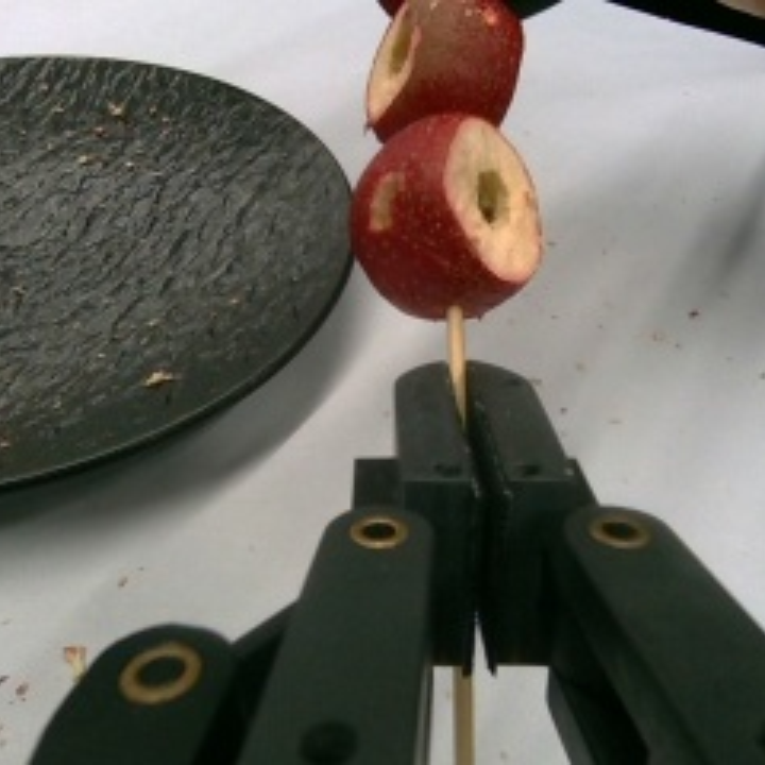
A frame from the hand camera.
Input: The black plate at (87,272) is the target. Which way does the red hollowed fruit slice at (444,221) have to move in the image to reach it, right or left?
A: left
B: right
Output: A: left
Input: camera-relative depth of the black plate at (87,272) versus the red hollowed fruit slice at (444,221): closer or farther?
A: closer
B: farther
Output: B: farther
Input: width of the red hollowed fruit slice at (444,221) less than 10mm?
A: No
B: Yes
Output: A: No
